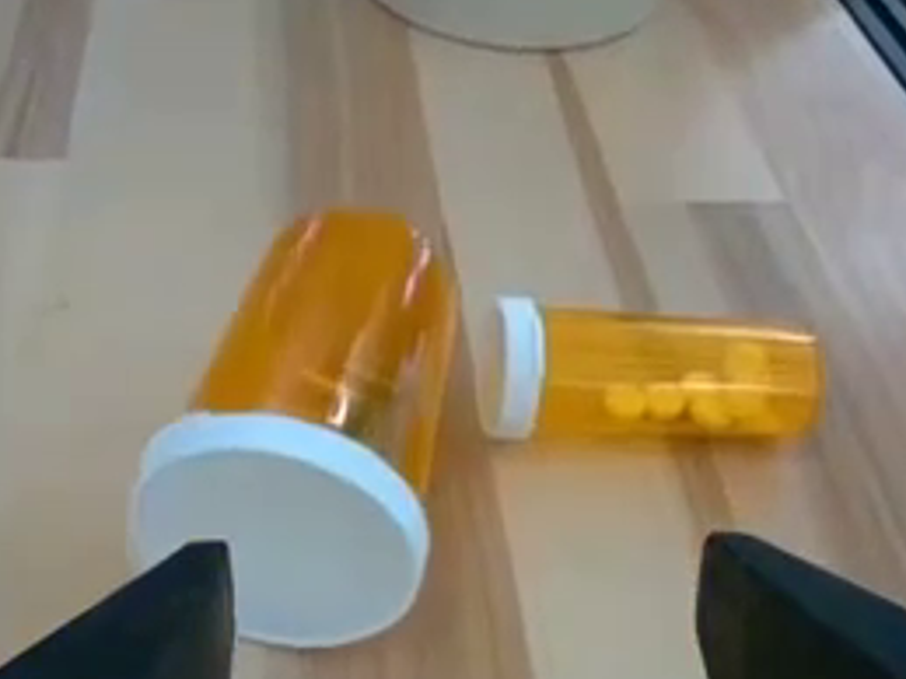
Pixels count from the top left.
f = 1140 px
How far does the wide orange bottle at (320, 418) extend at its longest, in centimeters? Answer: 7
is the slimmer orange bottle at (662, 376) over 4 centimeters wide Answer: no
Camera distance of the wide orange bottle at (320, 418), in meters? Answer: 0.17
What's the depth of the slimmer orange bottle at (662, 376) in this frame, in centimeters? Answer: 21
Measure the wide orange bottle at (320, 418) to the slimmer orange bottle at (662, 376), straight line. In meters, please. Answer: 0.08
